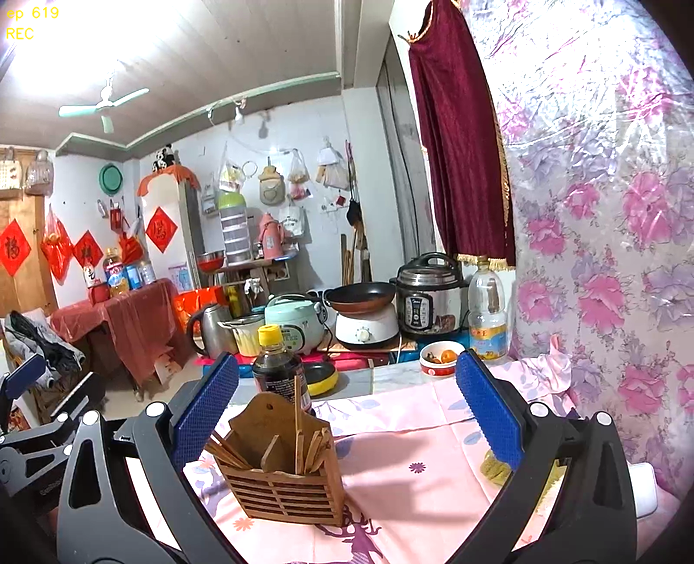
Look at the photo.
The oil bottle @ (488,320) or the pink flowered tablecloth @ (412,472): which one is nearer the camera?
The pink flowered tablecloth.
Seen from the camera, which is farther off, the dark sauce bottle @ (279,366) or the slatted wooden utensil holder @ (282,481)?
The dark sauce bottle.
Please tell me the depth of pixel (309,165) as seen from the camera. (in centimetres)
229.2 centimetres.
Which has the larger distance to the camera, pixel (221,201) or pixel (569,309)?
Pixel (221,201).
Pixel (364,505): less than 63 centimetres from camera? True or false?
True.
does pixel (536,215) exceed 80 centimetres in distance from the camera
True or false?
False.
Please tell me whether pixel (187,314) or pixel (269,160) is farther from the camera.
Pixel (269,160).
